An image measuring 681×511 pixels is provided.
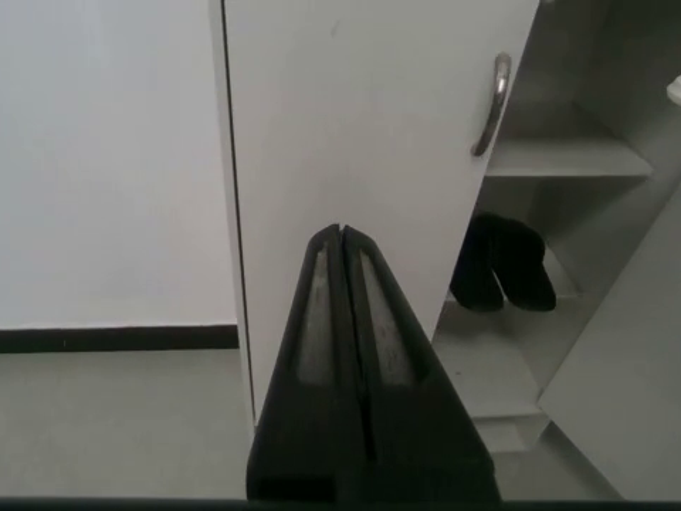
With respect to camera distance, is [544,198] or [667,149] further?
[544,198]

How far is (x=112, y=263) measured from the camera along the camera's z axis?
0.873 meters

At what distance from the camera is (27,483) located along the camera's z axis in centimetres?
80.7

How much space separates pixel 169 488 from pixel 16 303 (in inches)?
19.83

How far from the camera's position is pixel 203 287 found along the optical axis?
3.102 ft

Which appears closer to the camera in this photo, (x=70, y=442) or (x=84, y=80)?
(x=84, y=80)

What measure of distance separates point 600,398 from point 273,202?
63.0 centimetres

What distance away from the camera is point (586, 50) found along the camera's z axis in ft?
2.442

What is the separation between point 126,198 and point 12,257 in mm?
282

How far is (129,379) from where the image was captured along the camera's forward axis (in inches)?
38.50

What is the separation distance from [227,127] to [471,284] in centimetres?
49.0

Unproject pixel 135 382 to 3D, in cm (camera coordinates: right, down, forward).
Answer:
(-45.4, 28.1, 97.4)

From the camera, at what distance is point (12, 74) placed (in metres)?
0.631

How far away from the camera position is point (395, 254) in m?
0.546

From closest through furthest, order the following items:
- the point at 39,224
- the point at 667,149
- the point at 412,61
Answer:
the point at 412,61
the point at 667,149
the point at 39,224

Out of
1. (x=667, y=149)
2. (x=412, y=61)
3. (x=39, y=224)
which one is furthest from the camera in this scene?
(x=39, y=224)

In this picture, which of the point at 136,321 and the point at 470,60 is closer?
the point at 470,60

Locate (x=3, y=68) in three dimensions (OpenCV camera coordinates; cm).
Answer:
(-49.0, -27.2, 62.6)

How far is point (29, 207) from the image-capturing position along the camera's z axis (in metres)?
0.772

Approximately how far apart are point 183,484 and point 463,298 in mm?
620

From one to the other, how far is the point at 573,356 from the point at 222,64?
700 mm

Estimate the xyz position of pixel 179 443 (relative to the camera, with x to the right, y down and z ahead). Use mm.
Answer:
(-326, 380, 895)

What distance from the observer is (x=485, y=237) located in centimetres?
82.2
